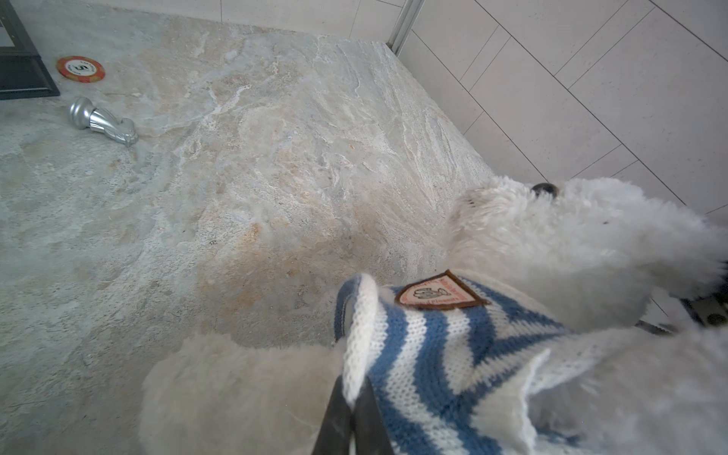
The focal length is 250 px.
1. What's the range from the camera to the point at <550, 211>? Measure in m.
0.153
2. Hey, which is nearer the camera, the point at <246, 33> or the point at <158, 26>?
point at <158, 26>
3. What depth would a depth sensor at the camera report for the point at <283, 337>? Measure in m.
0.247
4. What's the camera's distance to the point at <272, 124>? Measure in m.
0.375
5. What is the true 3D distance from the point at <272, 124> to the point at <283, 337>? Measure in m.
0.284
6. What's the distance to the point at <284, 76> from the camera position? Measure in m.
0.442
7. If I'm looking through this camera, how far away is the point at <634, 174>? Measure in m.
0.470
